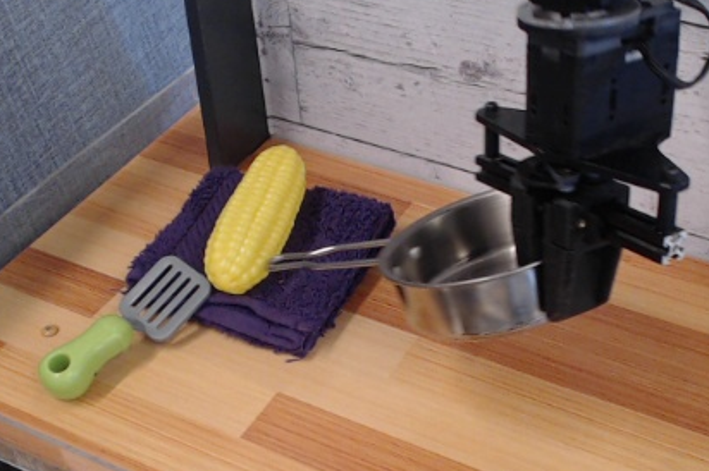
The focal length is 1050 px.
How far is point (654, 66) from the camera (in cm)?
35.4
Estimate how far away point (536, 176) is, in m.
0.38
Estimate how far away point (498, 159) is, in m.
0.40
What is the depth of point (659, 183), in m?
0.33
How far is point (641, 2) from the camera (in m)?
0.35
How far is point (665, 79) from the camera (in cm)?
36.0
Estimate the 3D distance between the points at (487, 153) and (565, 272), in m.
0.06
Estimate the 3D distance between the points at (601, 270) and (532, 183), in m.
0.04
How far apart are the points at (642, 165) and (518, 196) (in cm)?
5.2
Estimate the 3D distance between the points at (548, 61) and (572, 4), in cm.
2.1
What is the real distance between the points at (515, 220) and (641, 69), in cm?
6.9
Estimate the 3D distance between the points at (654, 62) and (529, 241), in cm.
7.5
